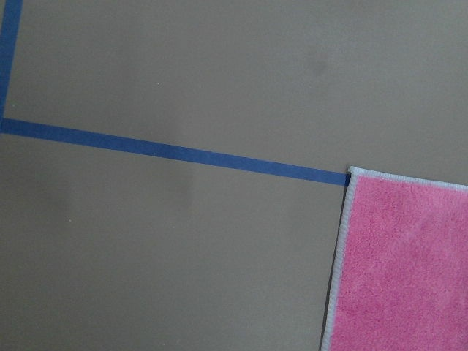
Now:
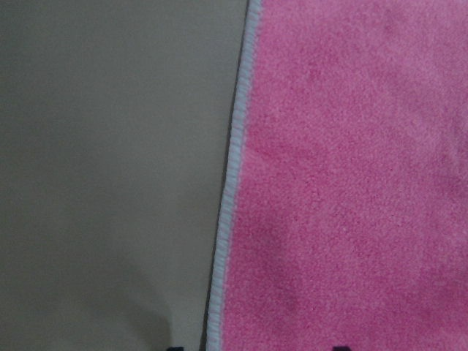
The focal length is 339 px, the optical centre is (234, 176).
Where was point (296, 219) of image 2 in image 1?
[364, 349]
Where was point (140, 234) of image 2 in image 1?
out of view
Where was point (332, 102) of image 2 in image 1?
[387, 278]
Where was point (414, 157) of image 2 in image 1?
[436, 305]
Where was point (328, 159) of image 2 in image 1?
[384, 312]
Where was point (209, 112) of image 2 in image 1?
[317, 291]
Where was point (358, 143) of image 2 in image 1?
[402, 301]
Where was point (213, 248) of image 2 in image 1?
out of view
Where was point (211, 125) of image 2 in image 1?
[318, 298]
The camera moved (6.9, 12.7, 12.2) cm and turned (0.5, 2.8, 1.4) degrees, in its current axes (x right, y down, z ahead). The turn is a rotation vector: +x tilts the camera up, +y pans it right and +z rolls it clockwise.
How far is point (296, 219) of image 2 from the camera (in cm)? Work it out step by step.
Same point in image 1: (364, 349)
Lens distortion: small
With the camera's turn undone = (364, 349) rotated by (-0.5, -2.8, -1.4) degrees = (350, 347)
Shift in y = 347 - 219 = 128 px
Pixels from centre = 347 - 176 = 171 px
Depth = (focal length × move down - pixels from centre × move ahead) / shift = (339 × 12.7 - 171 × 12.2) / 128 = (4305.3 - 2086.2) / 128 = 2219.1 / 128 = 17.3 cm
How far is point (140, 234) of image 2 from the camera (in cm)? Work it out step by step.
Same point in image 1: out of view, so can't triangulate
Estimated depth ≈ 15.5 cm
